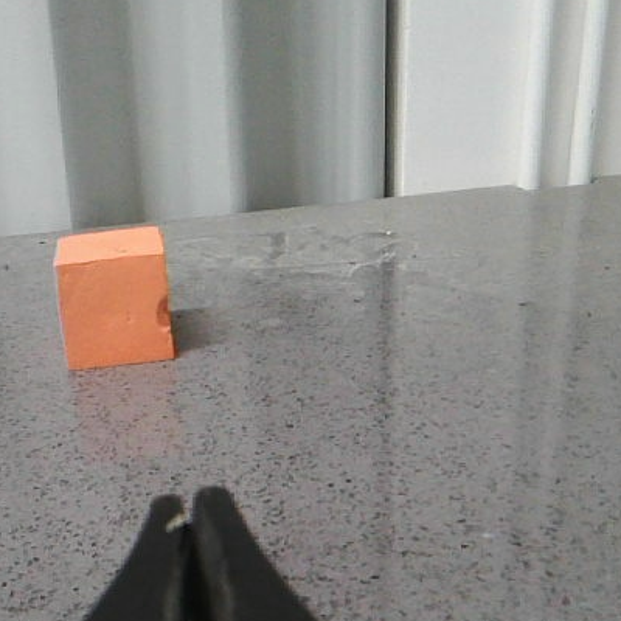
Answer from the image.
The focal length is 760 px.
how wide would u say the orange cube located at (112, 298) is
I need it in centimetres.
roughly 5.7 centimetres
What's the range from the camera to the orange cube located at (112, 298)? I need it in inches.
roughly 15.5 inches
